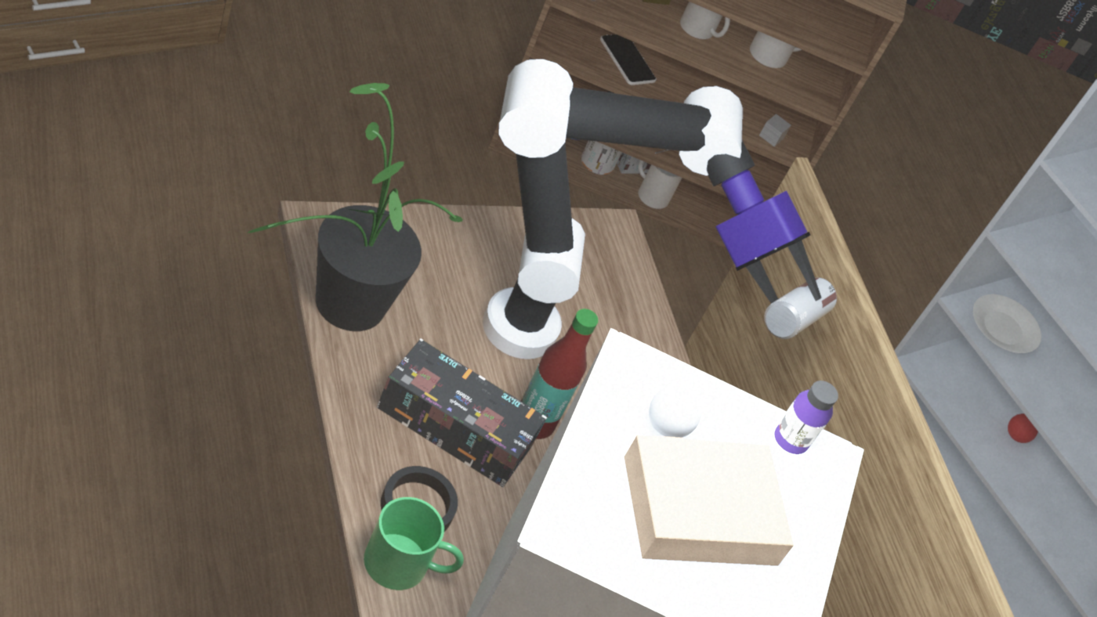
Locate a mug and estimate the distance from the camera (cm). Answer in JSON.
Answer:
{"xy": [410, 535], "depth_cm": 205.4}

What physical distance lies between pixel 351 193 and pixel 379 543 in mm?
1775

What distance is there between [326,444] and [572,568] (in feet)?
2.03

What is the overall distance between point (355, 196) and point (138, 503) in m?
0.95

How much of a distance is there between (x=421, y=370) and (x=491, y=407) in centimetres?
10.4

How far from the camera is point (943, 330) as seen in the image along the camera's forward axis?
3521 millimetres

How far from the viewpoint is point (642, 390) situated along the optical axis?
1770 mm

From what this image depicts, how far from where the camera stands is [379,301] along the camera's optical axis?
2.19 m

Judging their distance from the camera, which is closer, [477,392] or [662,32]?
[477,392]

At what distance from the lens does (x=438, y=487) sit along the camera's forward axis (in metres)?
2.11

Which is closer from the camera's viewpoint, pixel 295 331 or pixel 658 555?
pixel 658 555

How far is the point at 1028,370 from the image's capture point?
3.30 metres

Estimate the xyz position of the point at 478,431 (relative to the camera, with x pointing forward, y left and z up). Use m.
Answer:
(2.114, 0.091, -0.160)

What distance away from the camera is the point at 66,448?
3010 millimetres

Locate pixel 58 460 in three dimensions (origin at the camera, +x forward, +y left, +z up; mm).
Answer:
(2988, 900, -280)

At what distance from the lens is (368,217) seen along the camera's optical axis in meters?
2.22

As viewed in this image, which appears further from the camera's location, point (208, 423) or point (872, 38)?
point (872, 38)

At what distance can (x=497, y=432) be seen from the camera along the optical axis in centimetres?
212.3
